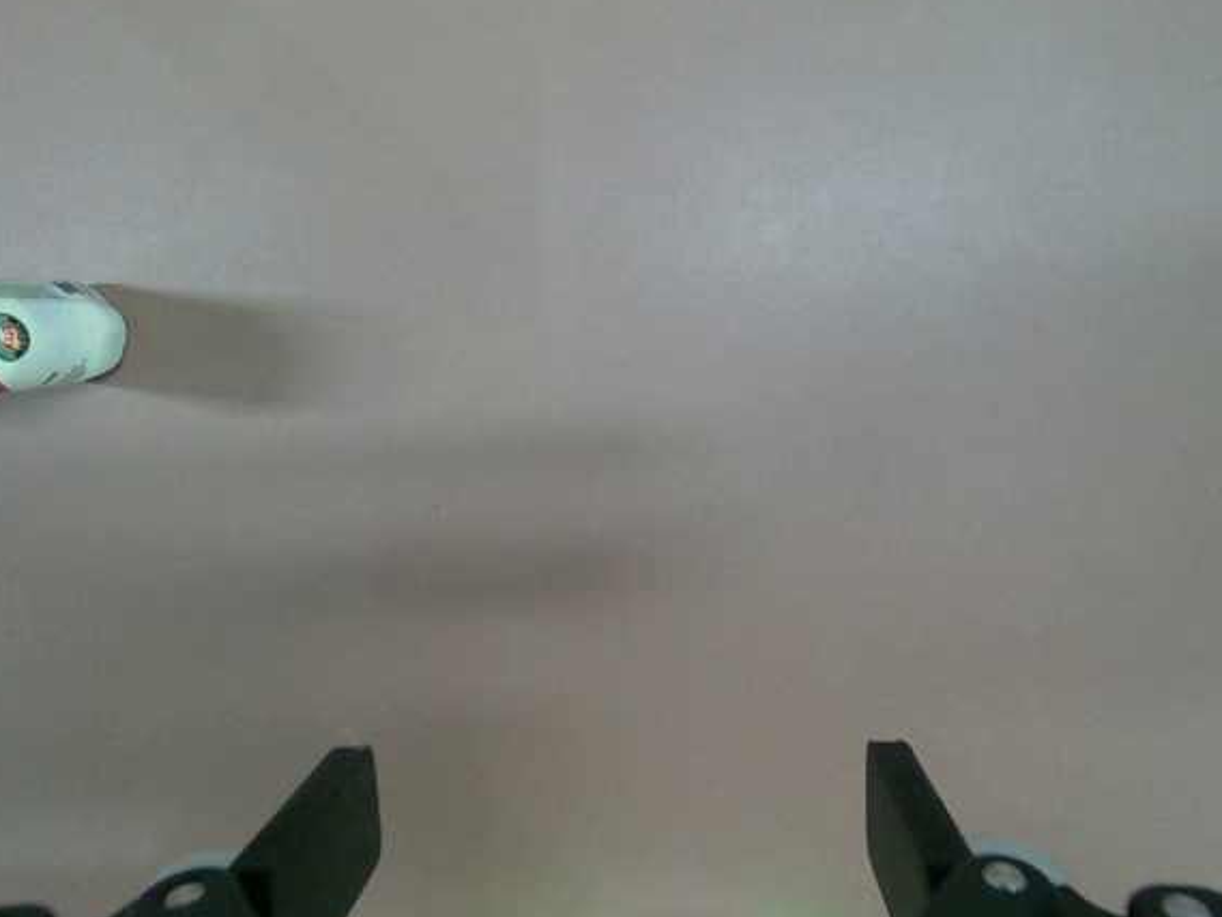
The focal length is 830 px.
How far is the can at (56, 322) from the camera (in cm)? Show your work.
Real span ≈ 7.1 cm
Edge pixels: (56, 282), (56, 385)
Span in pixels = 385 - 282 = 103 px
Depth = focal length · real span / span in pixels = 830 · 7.1 / 103 = 57.2 cm
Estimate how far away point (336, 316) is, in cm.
61.0
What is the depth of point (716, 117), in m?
0.579
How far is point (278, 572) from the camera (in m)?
0.647
